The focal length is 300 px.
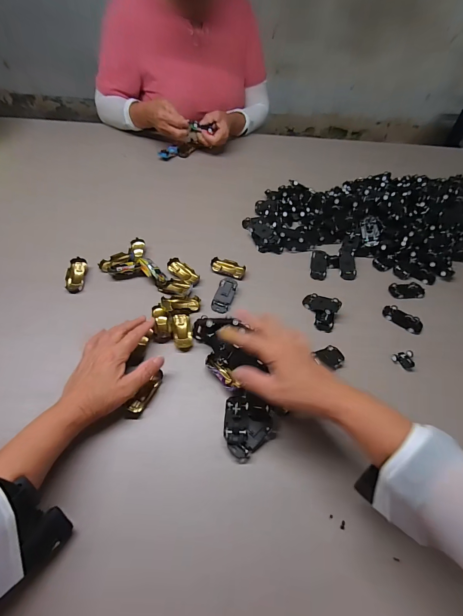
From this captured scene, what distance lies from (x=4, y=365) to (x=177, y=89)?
0.824 meters

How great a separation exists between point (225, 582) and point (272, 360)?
0.771 feet

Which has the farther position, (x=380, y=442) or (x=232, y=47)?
(x=232, y=47)

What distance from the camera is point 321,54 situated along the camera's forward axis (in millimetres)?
2206

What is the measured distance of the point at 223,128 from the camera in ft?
2.547

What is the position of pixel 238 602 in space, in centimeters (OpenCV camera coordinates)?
(0.7, 30.1, 30.5)

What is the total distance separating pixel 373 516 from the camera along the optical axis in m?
0.326

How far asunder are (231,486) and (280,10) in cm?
269.8

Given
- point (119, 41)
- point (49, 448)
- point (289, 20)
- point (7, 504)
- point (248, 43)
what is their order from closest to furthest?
point (7, 504) → point (49, 448) → point (119, 41) → point (248, 43) → point (289, 20)

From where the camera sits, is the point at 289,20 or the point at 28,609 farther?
the point at 289,20

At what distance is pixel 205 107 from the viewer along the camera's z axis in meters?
0.893

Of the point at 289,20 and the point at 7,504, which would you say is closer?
the point at 7,504

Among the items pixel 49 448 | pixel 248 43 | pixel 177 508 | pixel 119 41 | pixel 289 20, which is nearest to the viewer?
pixel 49 448

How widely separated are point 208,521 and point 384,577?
0.183m

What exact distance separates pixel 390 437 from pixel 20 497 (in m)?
0.335

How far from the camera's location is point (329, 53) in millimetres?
2215

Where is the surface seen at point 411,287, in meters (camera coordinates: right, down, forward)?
(0.331, -0.038, 0.552)

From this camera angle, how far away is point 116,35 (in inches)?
29.19

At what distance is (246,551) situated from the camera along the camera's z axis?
0.327m

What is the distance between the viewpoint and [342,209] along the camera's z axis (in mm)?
615

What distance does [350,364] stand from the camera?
504mm

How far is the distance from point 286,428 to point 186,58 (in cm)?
94.2

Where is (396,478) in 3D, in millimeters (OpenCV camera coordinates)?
(142, 147, 258)
